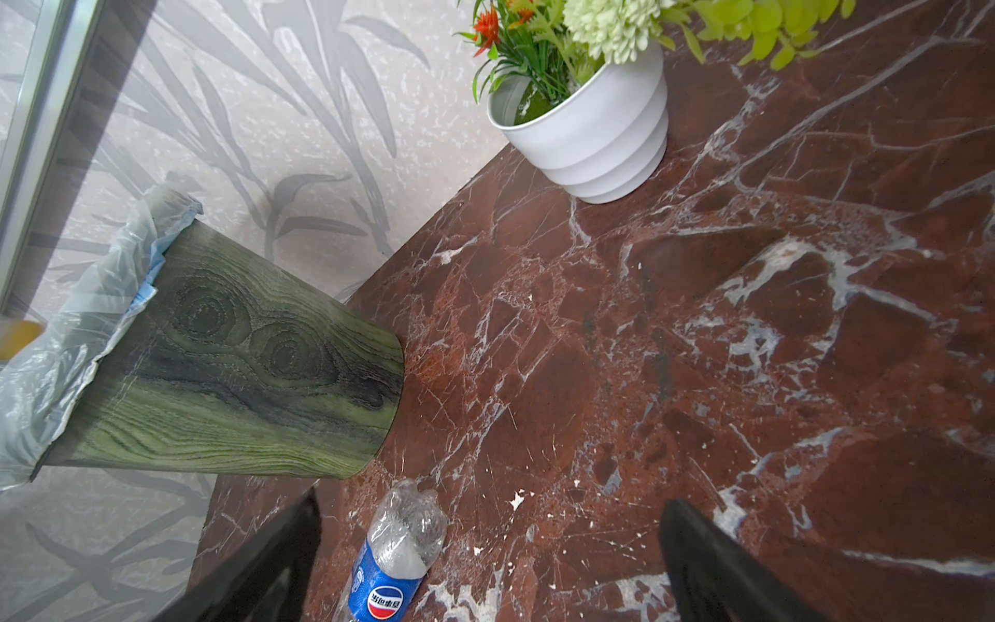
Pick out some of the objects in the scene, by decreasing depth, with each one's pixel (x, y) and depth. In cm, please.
green wood-grain trash bin: [237, 364]; 28.9 cm
plastic Pepsi bottle: [407, 532]; 27.1 cm
white flower pot: [602, 143]; 25.4 cm
artificial flower plant: [558, 45]; 22.4 cm

